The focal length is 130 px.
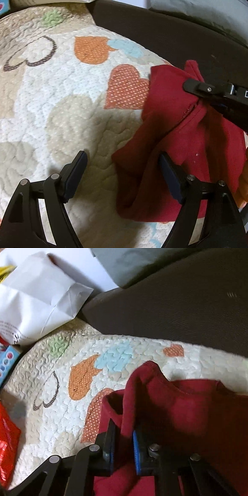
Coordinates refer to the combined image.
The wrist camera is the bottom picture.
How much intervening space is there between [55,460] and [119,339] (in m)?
0.269

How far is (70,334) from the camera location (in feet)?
1.299

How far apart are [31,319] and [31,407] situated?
0.258 meters

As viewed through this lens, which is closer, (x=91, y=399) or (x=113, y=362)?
(x=91, y=399)

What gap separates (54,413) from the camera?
0.226m

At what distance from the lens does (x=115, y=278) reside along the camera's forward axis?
230 millimetres

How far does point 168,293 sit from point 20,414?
463 mm

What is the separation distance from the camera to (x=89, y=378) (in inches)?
9.50

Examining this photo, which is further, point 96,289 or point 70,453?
point 96,289

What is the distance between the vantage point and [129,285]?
0.230 meters

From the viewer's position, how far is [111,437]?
0.265ft

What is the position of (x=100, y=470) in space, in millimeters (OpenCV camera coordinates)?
(-13, 54, 57)

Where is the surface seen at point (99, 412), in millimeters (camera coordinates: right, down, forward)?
(-37, 60, 189)

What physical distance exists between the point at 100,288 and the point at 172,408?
1.471 ft

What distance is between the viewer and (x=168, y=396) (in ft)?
0.422

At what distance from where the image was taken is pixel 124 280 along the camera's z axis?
226 mm

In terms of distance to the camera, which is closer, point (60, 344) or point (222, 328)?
point (222, 328)
